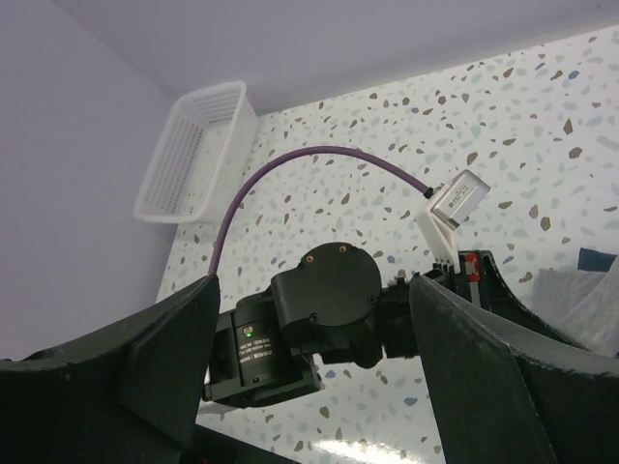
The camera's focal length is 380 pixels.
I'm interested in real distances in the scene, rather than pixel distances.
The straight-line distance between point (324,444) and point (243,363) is 37.4 cm.
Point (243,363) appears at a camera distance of 28.1 cm.
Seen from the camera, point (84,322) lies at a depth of 81.6 cm.
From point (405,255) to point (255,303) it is 36.4 cm.
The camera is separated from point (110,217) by 86.9 cm.
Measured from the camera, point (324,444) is 57.6 cm away.
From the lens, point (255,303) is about 30.4 cm away.
